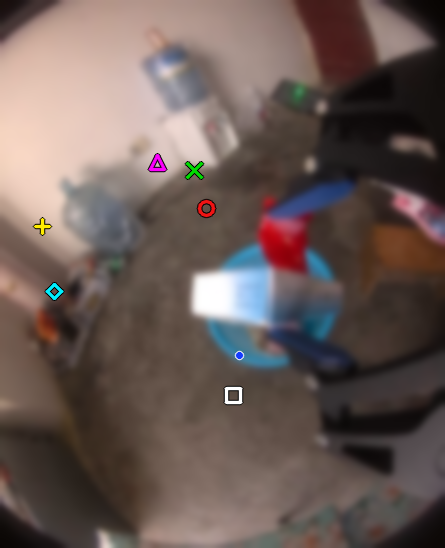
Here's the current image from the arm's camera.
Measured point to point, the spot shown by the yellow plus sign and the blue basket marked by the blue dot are one hundred ten centimetres apart.
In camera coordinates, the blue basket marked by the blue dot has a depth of thirty-five centimetres.
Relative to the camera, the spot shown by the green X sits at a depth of one hundred sixteen centimetres.
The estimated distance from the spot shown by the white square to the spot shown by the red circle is seventy-six centimetres.
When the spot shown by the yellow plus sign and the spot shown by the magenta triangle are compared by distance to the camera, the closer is the spot shown by the yellow plus sign.
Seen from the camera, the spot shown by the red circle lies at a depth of ninety-two centimetres.
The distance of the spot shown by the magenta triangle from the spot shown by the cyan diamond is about ninety-two centimetres.
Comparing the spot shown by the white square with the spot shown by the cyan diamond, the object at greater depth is the spot shown by the cyan diamond.
